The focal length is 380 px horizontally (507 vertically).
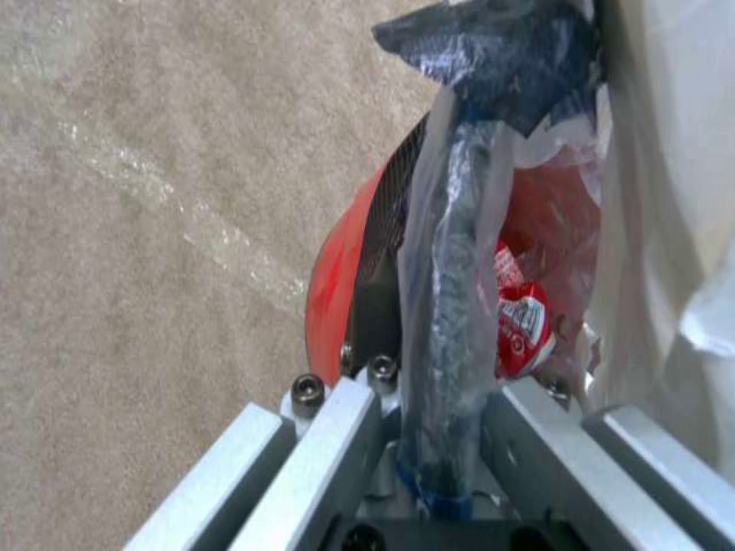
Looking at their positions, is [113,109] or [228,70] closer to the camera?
[113,109]

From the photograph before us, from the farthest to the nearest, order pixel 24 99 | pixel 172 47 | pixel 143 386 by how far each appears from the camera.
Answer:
pixel 172 47
pixel 24 99
pixel 143 386

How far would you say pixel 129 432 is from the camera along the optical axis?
34.8cm

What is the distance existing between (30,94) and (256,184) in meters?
0.24

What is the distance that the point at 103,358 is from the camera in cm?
35.8

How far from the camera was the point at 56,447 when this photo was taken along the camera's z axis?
0.33 m

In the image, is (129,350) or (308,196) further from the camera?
(308,196)

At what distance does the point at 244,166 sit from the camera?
472 millimetres

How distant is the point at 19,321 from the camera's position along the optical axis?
1.128 feet

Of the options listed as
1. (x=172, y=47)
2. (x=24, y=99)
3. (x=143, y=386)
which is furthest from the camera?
(x=172, y=47)

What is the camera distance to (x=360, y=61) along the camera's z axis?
0.60 m

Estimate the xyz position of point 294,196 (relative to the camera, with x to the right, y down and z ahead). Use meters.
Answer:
(-0.092, -0.075, 0.484)

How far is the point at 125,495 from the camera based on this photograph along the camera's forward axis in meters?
0.33

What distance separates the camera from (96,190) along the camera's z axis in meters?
0.40

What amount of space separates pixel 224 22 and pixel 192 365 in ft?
1.20

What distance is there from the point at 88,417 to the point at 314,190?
11.93 inches

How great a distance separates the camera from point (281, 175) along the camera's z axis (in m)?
0.49

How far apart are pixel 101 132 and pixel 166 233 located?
116mm

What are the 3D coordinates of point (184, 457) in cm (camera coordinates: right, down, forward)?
(-17.4, 13.2, 35.8)

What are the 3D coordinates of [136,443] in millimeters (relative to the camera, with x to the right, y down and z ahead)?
(-213, 118, 347)

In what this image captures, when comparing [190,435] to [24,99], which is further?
[24,99]

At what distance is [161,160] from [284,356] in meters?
0.22

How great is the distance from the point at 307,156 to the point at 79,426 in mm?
334
